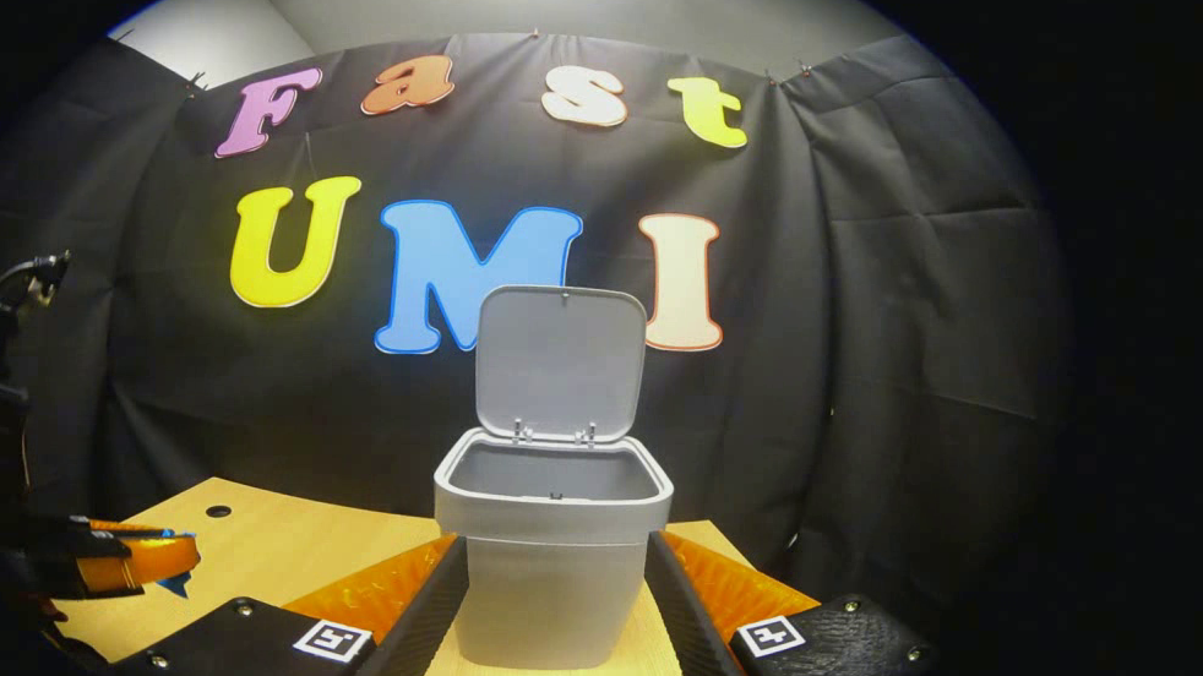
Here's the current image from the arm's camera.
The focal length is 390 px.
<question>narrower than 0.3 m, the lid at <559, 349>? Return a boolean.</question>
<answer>true</answer>
